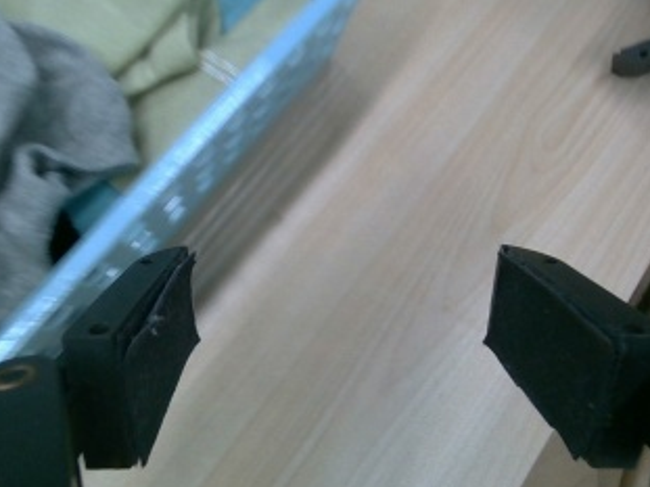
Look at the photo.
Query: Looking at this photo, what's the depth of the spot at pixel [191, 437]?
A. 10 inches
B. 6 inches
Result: B.
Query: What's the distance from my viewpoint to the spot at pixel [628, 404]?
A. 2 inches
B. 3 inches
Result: B.
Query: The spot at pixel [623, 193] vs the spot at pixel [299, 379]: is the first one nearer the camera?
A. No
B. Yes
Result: A.
